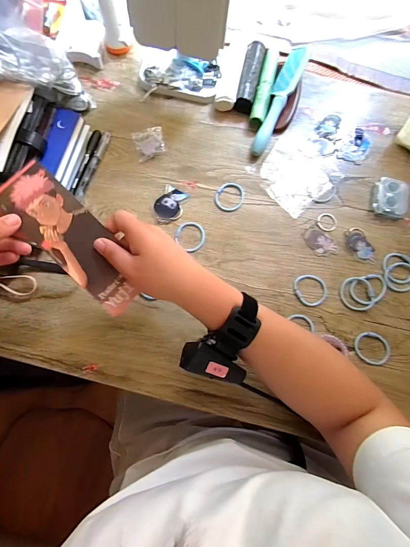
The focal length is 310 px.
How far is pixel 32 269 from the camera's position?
1.472 feet

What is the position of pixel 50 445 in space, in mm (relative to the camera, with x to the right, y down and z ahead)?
(-545, 607, 1084)

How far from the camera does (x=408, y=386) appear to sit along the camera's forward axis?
1.430ft

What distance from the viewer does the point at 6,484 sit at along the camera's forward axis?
1.027m

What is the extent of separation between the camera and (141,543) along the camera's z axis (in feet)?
0.735

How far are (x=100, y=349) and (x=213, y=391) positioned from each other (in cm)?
16.5

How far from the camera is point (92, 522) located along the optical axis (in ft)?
0.869

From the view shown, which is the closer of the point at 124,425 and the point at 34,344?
the point at 34,344

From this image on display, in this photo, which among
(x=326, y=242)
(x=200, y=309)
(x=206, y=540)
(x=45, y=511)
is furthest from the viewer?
(x=45, y=511)

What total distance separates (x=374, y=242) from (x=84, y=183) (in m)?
0.465

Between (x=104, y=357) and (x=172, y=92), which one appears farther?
(x=172, y=92)

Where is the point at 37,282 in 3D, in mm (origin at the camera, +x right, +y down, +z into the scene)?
(-239, 13, 439)

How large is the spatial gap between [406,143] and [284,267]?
302 mm

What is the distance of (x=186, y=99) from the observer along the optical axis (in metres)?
0.532

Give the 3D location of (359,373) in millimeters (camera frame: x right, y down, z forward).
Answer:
(167, 108, 334)

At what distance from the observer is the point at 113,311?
1.156ft

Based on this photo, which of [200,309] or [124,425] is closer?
[200,309]

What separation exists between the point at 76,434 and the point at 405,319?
112.4 cm

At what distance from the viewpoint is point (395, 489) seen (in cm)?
25.3

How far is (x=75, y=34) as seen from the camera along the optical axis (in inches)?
21.15

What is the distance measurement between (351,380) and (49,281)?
16.14 inches

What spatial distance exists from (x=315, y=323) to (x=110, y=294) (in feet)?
0.958

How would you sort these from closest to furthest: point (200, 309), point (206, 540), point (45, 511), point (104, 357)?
point (206, 540) < point (200, 309) < point (104, 357) < point (45, 511)
